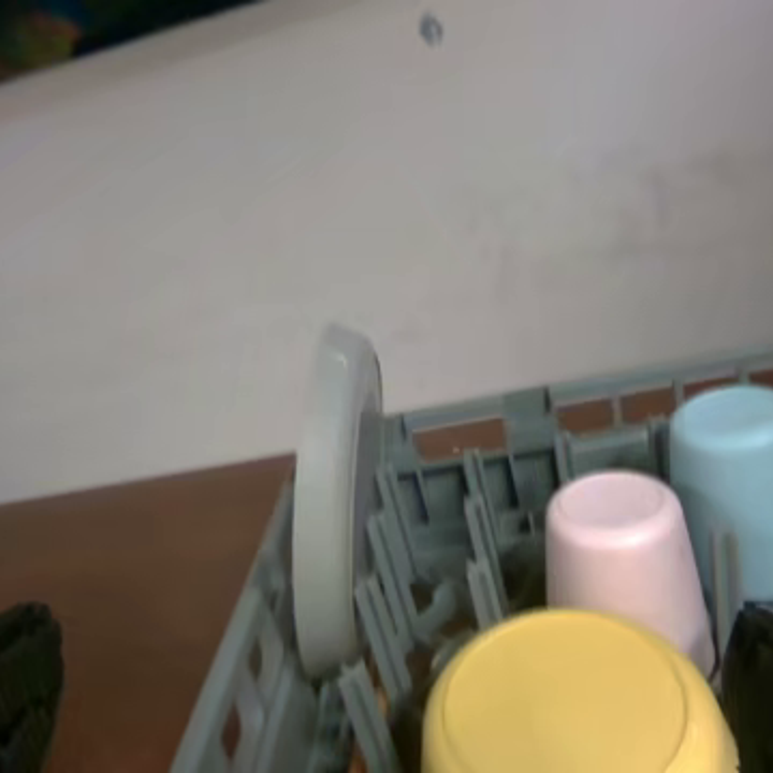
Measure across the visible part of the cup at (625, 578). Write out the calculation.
Real size ≈ 6.3 cm
Opposite edges: (548, 595), (693, 564)
Apparent size = √((693 - 548)² + (595 - 564)²) = 148 px
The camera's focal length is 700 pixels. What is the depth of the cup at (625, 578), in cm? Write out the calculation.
Distance = focal length · real size / apparent size = 700 · 6.3 / 148 = 29.8 cm
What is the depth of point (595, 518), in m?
0.299
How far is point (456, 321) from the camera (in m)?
0.629
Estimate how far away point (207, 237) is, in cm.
62.3
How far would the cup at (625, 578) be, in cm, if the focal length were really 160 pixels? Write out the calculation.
Distance = focal length · real size / apparent size = 160 · 6.3 / 148 = 6.8 cm
